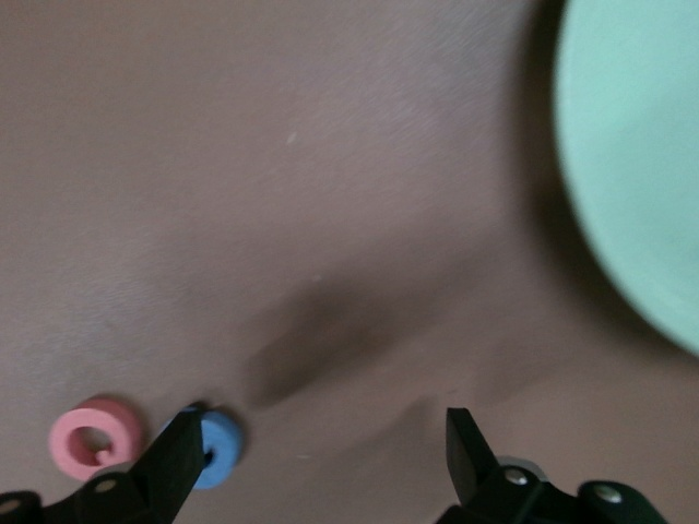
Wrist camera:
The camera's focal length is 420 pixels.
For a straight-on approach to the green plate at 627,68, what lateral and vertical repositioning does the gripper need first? 106 millimeters right; 129 millimeters up
